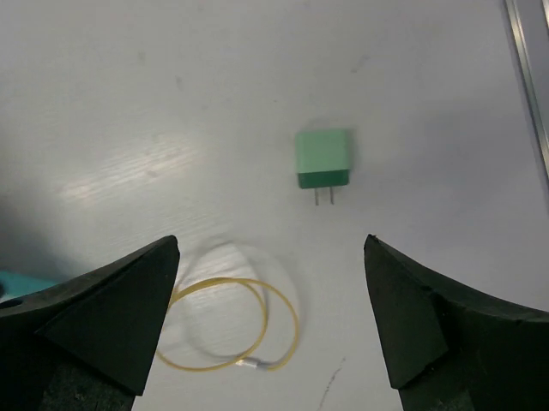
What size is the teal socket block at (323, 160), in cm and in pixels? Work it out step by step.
Real size ≈ 4.4 cm
Edge pixels: (322, 130), (324, 187)
Size in the image = √((324 - 322)² + (187 - 130)²) = 57 px
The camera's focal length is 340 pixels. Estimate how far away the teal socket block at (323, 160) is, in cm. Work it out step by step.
Distance = focal length × real size / size in the image = 340 × 4.4 / 57 = 26.2 cm
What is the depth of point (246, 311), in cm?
31.0
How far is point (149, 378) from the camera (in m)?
0.322
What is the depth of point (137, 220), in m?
0.296
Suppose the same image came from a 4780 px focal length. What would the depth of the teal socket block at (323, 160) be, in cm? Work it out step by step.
Distance = focal length × real size / size in the image = 4780 × 4.4 / 57 = 369.0 cm
